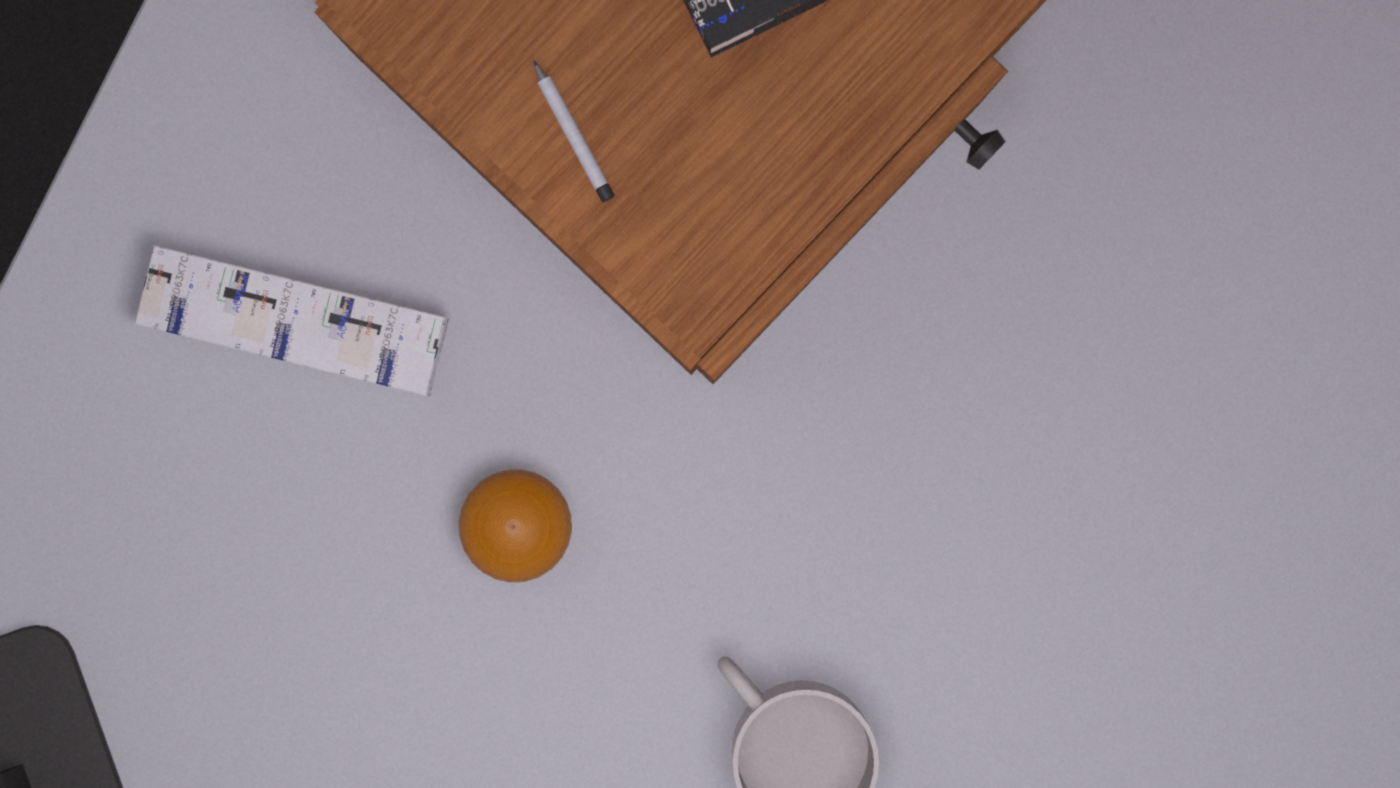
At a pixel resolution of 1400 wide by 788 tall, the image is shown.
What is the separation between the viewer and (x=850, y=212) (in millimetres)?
2353

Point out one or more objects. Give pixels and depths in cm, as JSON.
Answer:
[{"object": "pen", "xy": [573, 135], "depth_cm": 234.4}, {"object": "box", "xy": [291, 321], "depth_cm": 258.4}]

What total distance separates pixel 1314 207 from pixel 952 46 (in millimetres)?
378

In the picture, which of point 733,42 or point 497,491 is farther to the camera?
point 497,491

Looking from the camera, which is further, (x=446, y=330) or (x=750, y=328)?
(x=446, y=330)

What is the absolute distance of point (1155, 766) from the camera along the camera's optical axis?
2.622 m

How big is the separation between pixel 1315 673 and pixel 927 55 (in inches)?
21.03

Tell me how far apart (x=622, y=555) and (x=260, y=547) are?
0.769 ft

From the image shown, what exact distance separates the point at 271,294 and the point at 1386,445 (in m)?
0.725

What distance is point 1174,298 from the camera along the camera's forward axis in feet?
8.608

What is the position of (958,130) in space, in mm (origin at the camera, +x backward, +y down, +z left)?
(-2485, -162, -158)

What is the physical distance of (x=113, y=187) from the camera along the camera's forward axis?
2624mm

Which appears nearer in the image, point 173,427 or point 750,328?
point 750,328

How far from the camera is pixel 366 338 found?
2.584 metres

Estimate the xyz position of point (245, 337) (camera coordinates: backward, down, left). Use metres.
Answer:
(-2.584, -0.036, 0.290)

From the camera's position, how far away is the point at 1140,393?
8.607ft

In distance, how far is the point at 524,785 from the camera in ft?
8.600

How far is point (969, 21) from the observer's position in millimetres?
2353
